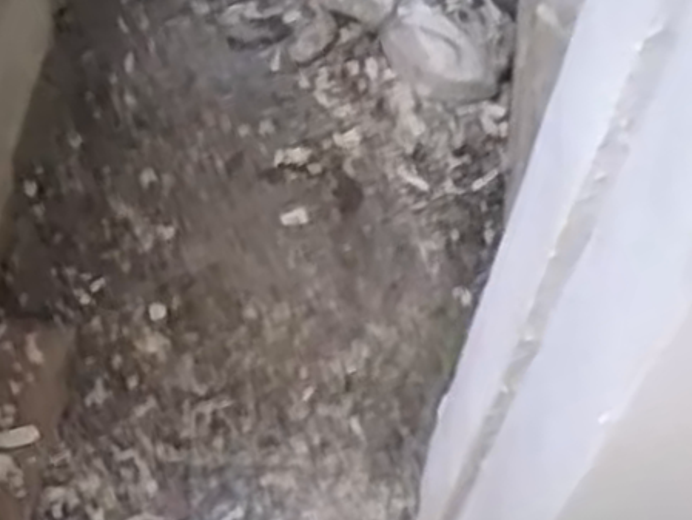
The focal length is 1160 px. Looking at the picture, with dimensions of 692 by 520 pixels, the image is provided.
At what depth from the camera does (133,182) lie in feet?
3.605

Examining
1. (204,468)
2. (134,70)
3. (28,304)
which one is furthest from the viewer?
(134,70)

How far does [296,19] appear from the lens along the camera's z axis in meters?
1.163

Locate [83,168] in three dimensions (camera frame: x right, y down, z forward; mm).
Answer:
(-245, -85, 1089)

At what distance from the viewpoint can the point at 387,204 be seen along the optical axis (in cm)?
109.4

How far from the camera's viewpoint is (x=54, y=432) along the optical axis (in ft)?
3.035

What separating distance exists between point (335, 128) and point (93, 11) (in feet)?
0.837

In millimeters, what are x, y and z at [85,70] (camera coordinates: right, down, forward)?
(-246, -179, 1100)

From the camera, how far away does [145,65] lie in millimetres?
1123

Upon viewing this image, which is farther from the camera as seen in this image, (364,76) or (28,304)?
(364,76)

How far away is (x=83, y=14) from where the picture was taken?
3.606 feet

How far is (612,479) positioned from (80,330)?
2.386ft

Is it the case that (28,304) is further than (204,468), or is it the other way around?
(28,304)

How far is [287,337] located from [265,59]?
306 mm

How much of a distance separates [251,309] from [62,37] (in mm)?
317

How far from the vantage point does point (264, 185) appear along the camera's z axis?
42.96 inches

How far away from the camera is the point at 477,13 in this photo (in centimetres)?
111.2

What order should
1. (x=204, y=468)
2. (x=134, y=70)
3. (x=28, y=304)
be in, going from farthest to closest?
(x=134, y=70), (x=28, y=304), (x=204, y=468)

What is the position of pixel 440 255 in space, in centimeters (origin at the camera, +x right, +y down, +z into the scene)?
(8.5, -0.4, 104.4)

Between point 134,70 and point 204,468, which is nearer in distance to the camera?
point 204,468

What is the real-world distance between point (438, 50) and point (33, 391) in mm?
475

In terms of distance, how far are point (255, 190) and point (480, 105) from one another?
0.225m

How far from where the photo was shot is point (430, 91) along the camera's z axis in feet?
3.568
